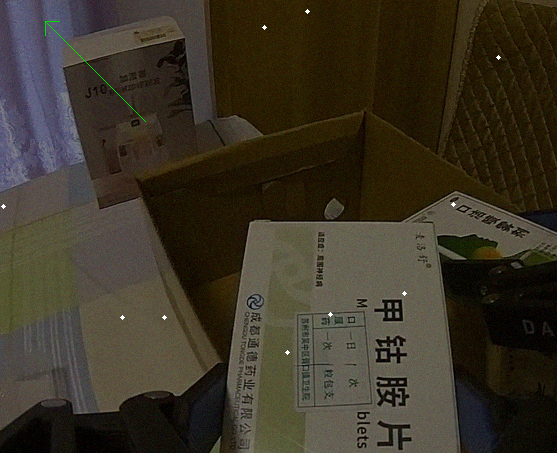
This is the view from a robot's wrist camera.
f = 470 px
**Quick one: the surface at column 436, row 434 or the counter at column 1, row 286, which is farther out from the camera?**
counter at column 1, row 286

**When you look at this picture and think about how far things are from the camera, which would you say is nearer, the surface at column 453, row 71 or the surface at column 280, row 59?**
surface at column 280, row 59

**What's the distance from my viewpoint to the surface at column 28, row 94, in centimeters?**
125.0

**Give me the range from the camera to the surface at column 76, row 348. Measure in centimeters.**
37.9

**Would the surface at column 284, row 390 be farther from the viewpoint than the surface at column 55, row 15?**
No

